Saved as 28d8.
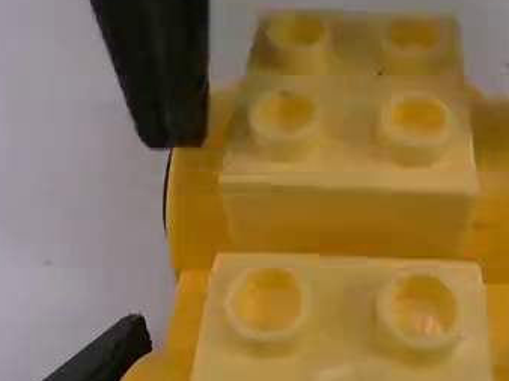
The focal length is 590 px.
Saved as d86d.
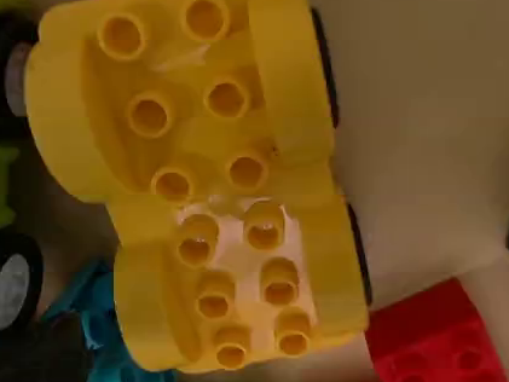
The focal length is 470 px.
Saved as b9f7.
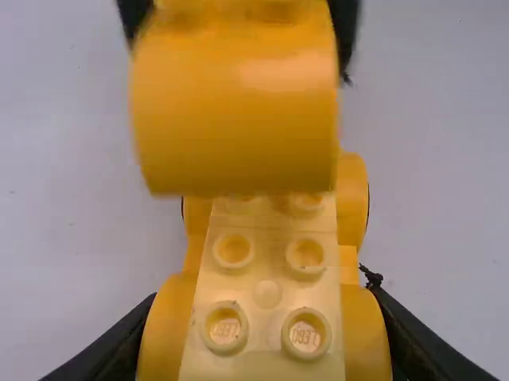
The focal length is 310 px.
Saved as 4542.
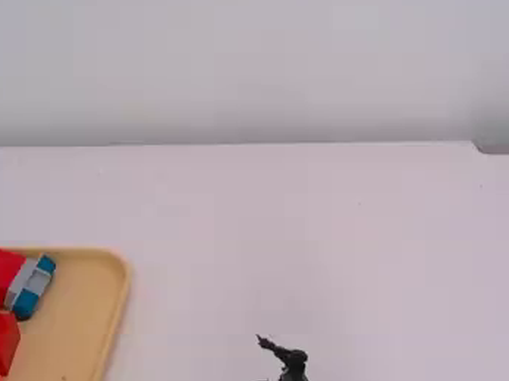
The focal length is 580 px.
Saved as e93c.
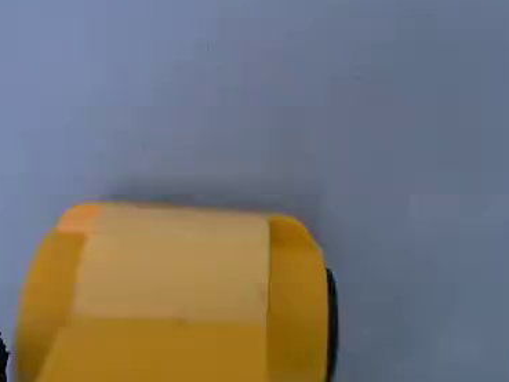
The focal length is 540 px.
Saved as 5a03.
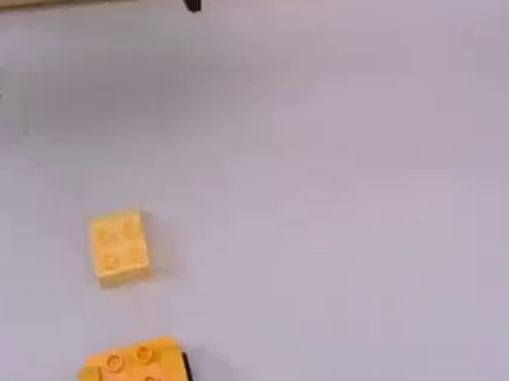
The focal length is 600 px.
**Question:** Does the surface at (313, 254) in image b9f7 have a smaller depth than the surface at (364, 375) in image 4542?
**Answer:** yes

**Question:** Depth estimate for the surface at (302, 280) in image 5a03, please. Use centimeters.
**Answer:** 37.8 cm

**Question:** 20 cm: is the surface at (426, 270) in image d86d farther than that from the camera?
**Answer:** no

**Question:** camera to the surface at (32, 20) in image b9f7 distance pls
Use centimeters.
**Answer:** 22.2 cm

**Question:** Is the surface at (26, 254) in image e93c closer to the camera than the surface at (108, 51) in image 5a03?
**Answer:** yes

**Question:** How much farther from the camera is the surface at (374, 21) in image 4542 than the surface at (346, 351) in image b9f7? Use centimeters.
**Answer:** 47.2 cm

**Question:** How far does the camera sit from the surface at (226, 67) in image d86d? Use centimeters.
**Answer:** 9.2 cm

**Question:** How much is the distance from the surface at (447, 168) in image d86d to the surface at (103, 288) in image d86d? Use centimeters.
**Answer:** 9.9 cm

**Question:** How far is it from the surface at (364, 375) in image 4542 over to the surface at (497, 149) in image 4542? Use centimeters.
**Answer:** 32.4 cm

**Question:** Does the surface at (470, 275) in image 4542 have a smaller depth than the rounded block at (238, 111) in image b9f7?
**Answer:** no

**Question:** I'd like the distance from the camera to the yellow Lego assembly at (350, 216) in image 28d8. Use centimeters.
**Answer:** 7.4 cm

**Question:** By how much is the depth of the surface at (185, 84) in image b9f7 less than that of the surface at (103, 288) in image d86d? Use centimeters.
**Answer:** 8.4 cm

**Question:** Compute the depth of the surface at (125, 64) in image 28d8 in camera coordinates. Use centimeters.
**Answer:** 7.1 cm

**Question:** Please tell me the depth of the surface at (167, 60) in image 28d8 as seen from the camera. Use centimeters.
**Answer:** 7.1 cm

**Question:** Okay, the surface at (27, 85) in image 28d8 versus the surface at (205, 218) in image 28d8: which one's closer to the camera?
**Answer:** the surface at (205, 218) in image 28d8

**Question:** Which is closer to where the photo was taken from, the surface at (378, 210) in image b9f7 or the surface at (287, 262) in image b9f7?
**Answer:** the surface at (287, 262) in image b9f7

